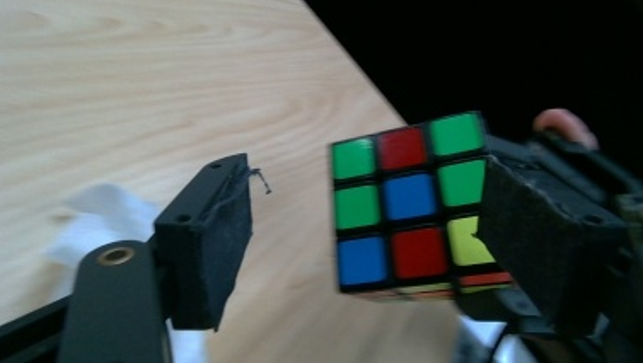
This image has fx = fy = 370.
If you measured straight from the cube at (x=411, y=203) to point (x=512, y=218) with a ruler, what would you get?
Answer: 6.0 centimeters
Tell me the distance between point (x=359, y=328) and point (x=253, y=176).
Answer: 12.7 centimeters
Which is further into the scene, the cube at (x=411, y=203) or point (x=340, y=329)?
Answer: point (x=340, y=329)
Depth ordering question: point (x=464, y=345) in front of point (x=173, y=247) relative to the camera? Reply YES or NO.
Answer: NO
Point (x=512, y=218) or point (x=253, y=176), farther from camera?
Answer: point (x=253, y=176)
